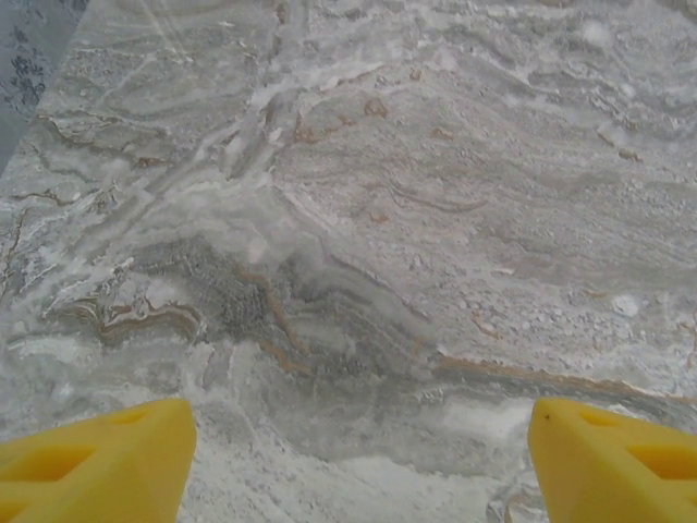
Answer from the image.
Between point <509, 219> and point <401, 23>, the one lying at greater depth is point <401, 23>.
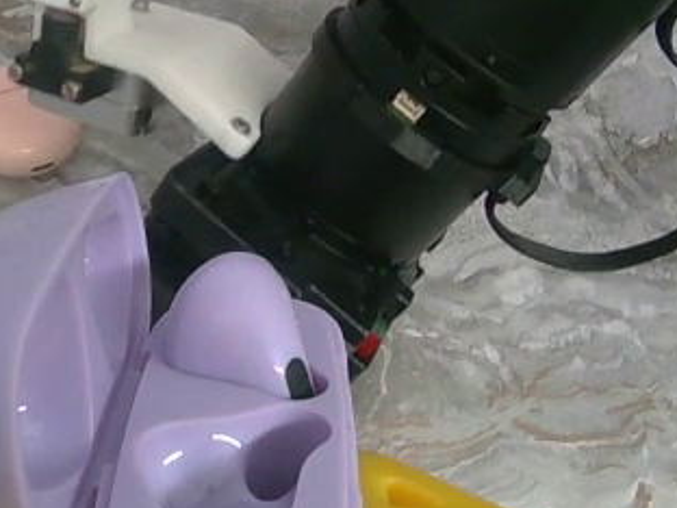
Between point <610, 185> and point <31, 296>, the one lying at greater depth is point <610, 185>.
